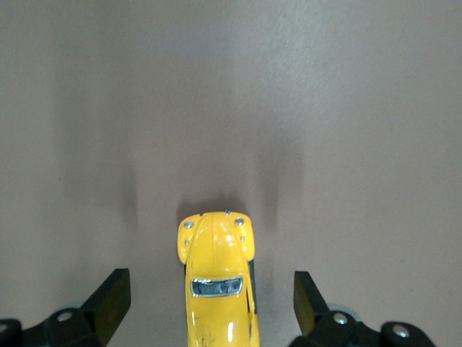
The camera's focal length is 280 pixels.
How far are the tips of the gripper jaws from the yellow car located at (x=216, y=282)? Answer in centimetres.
Approximately 1.3 centimetres
